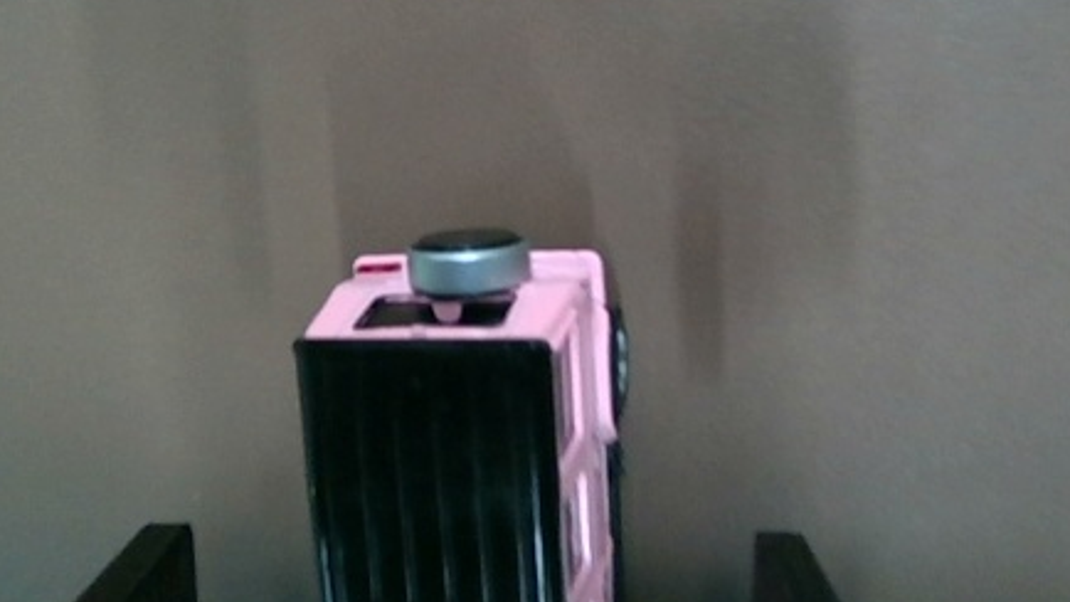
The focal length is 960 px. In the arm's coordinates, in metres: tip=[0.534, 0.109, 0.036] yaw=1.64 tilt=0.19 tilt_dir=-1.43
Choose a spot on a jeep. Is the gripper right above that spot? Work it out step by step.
Jeep: at (464, 536)
Going straight down, the gripper lands at: (483, 551)
Error right in the image ~ 0.002 m
Error up in the image ~ 0.012 m
Image right, in the arm's axes = (cos(yaw), sin(yaw)) = (cos(1.64), sin(1.64)) = (-0.069, 0.998)
Image up, in the arm's axes = (-sin(yaw), cos(yaw)) = (-0.998, -0.069)
Move = error right * image right + error up * image up = 0.002 * (-0.069, 0.998) + 0.012 * (-0.998, -0.069) = (-0.012, 0.001) m
Goal = tip + move = (0.534, 0.109) + (-0.012, 0.001) = (0.522, 0.110) m
Length of the move = sqrt((-0.012)**2 + 0.001**2) = 0.012 m
Lined up (within 0.02 m)? 0.012 < 0.02, so yes
